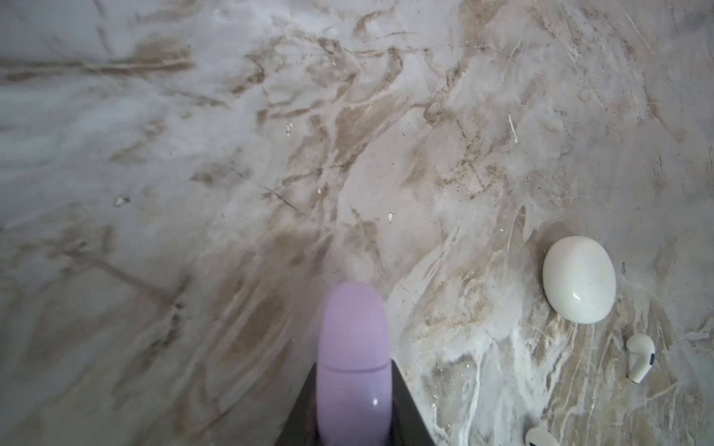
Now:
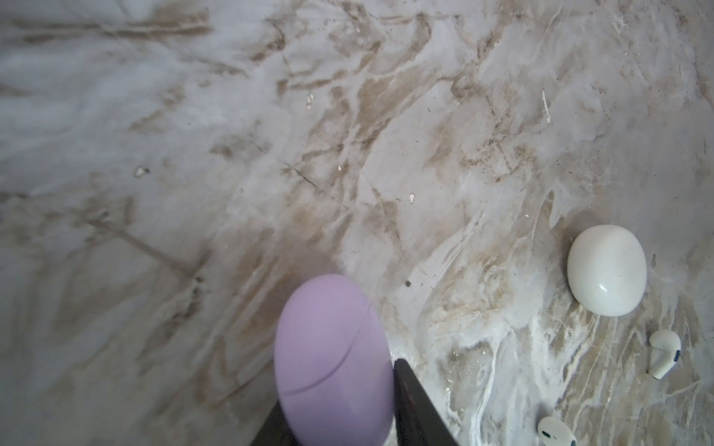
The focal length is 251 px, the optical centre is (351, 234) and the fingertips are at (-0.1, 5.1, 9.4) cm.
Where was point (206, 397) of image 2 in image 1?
[186, 428]
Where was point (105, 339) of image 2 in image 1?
[79, 372]
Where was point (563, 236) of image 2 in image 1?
[537, 248]
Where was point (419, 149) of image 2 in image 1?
[396, 171]
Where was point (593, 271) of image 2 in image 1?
[566, 280]
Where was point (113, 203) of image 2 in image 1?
[91, 232]
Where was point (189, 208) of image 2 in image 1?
[169, 235]
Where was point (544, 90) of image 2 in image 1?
[510, 114]
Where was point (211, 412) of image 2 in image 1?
[191, 443]
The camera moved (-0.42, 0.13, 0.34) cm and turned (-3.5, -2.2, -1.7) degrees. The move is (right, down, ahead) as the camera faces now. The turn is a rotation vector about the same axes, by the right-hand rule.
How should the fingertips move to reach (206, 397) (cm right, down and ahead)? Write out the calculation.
Same point in image 1: (186, 428)
Lens distortion: small
With the camera's turn undone = (186, 428) rotated by (3.5, 2.2, 1.7) degrees = (201, 396)
Shift in x = 201 - 206 = -5 px, too small to triangulate
Depth ~ 8.6 cm
Right of the camera ~ -5.0 cm
Down from the camera ~ 5.2 cm
Offset = (right, down, depth) - fingertips = (-5.0, 5.2, 8.6) - (-0.1, 5.1, 9.4) = (-4.9, 0.1, -0.8) cm
Is that point where the fingertips would close? maybe
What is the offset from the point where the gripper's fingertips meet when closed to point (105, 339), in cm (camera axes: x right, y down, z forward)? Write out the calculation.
Same point in image 1: (79, 372)
Lens distortion: small
With the camera's turn undone = (79, 372) rotated by (3.5, 2.2, 1.7) degrees = (103, 340)
Shift in x = 103 - 105 = -2 px, too small to triangulate
Depth ~ 7.8 cm
Right of the camera ~ -7.7 cm
Down from the camera ~ 3.0 cm
Offset = (right, down, depth) - fingertips = (-7.7, 3.0, 7.8) - (-0.1, 5.1, 9.4) = (-7.6, -2.1, -1.6) cm
Is that point where the fingertips would close? no
